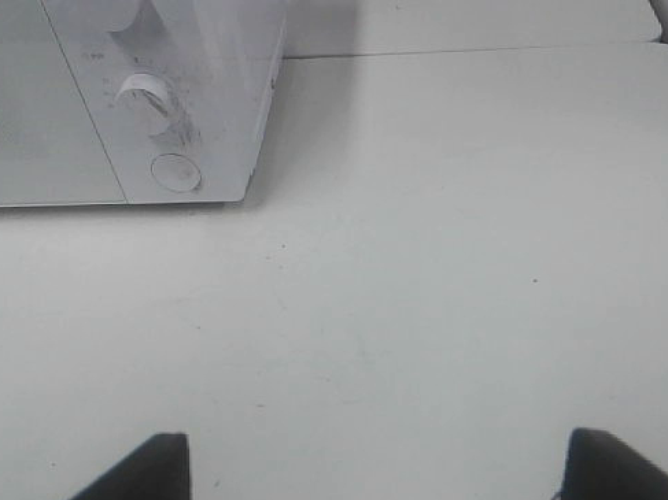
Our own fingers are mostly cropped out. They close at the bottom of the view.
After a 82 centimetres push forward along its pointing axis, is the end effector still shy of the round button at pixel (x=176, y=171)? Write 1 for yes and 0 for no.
0
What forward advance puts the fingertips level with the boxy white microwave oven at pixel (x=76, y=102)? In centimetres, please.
39 centimetres.
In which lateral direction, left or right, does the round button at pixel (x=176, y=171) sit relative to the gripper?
Left.
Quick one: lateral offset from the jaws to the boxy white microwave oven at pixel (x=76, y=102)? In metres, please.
Left: 0.20 metres.
